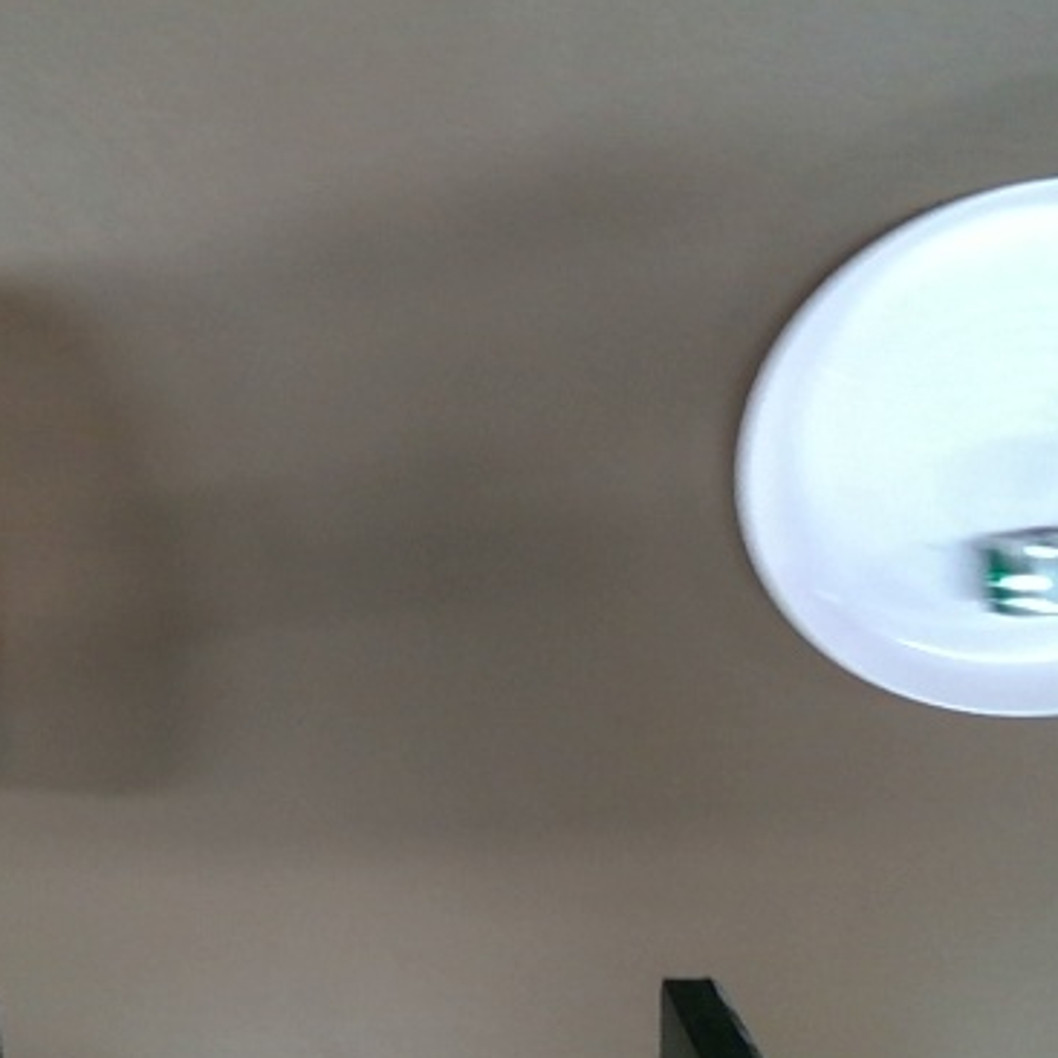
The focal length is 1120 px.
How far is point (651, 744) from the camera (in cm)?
46.8
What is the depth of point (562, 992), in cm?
54.1
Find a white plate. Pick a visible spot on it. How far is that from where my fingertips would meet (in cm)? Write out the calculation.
Where the fingertips would meet: pixel (331, 1001), depth: about 16.4 cm
White plate: pixel (1050, 351), depth: about 36.0 cm
Forward = object depth - fingertip depth = 36.0 - 16.4 = 19.6 cm
Right of the fingertips: about 22.0 cm
Down from the fingertips: about -13.9 cm
Distance = sqrt(forward^2 + right^2 + down^2) = sqrt(19.6^2 + 22.0^2 + (-13.9)^2) = 32.6 cm
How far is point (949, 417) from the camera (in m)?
0.378
